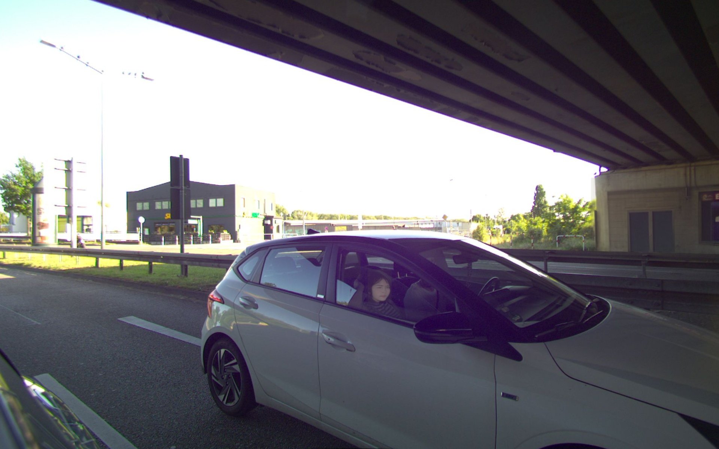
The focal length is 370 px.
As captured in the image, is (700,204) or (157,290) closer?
(157,290)

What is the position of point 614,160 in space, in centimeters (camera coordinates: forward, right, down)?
(1948, 1360, -318)

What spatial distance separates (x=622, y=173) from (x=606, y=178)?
2.58 ft

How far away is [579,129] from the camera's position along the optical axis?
13.8 meters

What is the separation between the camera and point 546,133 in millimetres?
14208

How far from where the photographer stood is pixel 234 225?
47.8 metres

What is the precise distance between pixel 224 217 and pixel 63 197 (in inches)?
1078

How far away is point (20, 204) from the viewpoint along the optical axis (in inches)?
1699

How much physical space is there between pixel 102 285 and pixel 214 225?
39572 mm

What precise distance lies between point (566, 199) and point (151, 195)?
55.7 metres

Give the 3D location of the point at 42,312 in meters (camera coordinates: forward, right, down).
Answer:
(7.00, -5.84, 1.63)

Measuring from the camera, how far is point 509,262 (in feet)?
8.48

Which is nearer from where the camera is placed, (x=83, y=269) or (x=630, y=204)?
(x=83, y=269)

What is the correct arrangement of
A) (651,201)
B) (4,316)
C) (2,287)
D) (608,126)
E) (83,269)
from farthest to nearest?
(651,201), (608,126), (83,269), (2,287), (4,316)

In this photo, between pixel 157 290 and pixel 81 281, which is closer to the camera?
pixel 157 290

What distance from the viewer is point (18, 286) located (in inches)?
424

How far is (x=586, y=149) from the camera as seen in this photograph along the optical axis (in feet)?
62.6

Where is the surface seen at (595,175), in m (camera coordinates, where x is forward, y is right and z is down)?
(21.92, 14.17, -2.75)

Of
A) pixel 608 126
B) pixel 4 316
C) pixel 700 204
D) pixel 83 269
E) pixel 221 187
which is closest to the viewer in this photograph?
pixel 4 316

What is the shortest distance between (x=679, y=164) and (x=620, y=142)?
21.9 feet

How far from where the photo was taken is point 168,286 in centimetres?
903

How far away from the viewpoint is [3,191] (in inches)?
1666

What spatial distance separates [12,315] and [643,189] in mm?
25644
